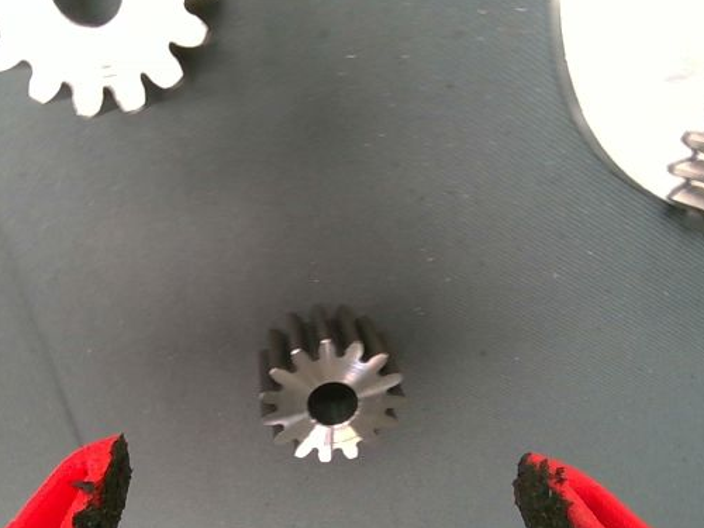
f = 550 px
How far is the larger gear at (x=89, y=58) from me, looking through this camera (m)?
about 0.123 metres
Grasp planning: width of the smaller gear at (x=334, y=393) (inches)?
about 1.7 inches
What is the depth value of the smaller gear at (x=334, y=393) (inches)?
about 7.1 inches
